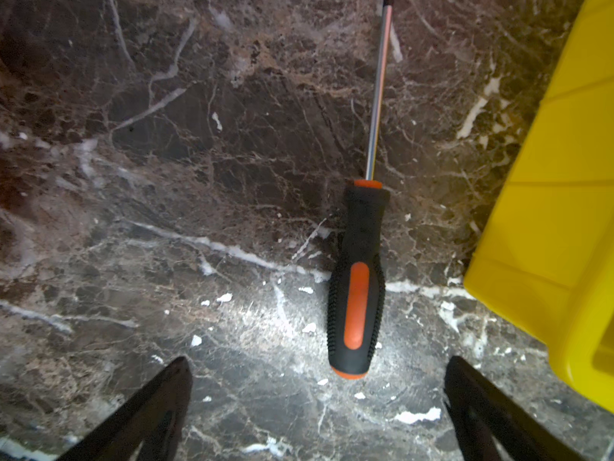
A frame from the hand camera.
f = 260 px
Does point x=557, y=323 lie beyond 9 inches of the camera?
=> No
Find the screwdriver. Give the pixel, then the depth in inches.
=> x=355, y=287, 5.1 inches
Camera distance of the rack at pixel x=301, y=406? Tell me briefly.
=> I don't see the rack anywhere in the frame.
